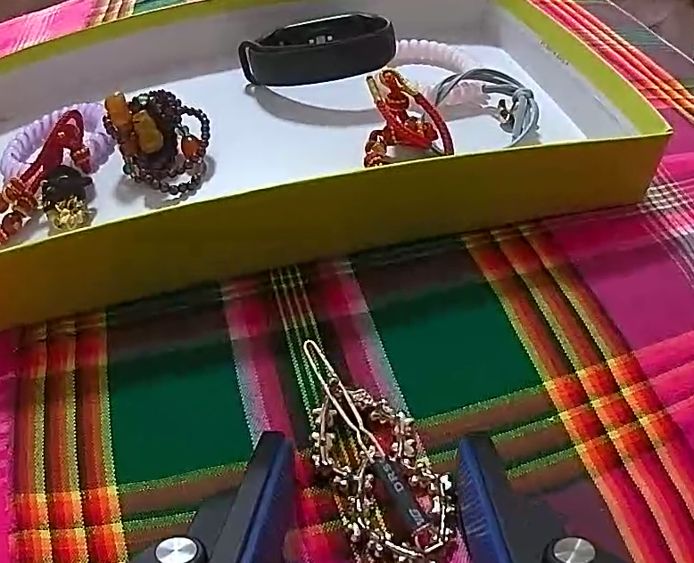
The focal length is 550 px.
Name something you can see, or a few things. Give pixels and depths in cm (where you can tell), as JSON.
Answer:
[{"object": "yellow tray", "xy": [242, 225], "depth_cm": 14.5}, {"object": "black band", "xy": [320, 47]}, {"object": "gold beaded hair clip", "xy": [381, 474], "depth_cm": 12.1}]

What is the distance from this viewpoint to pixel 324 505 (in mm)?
119

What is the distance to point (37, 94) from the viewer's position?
0.231 m

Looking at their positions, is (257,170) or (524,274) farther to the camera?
(257,170)

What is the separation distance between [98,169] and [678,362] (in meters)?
0.214

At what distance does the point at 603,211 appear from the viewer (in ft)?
0.595

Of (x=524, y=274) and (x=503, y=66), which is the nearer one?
(x=524, y=274)

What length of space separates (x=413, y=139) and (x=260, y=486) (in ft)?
0.421

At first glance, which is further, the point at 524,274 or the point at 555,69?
the point at 555,69

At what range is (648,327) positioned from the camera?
14.8 cm

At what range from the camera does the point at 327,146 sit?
0.199 m

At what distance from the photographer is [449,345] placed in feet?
0.481

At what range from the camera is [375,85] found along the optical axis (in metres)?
0.186

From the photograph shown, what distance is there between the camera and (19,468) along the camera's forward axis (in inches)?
4.83

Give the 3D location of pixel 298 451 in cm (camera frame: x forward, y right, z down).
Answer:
(12.8, -1.2, 4.1)

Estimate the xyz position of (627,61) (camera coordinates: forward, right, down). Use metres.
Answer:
(0.261, 0.155, -0.125)

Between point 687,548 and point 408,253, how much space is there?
0.384ft

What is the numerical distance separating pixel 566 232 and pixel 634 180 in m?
0.033
